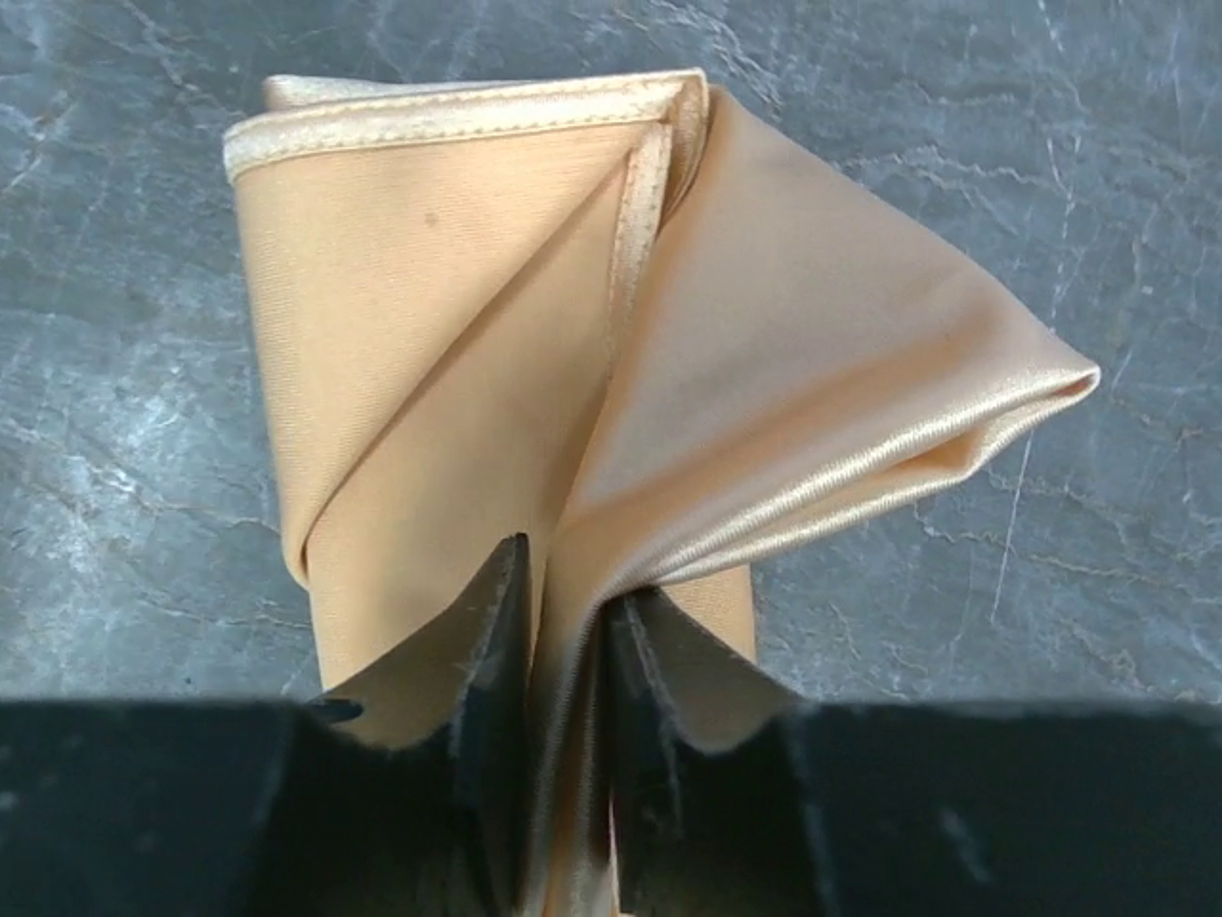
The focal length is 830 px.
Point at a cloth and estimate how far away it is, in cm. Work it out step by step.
Pixel: (539, 323)
Endpoints: (247, 122), (749, 584)
Span in the image = √((749 − 247)² + (584 − 122)²) = 682 px
True span ≈ 13.1 cm
Distance from the camera = focal length × true span / span in the image = 830 × 13.1 / 682 = 15.9 cm
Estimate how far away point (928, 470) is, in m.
0.131
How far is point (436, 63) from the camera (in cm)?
16.0
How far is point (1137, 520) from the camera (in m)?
0.204
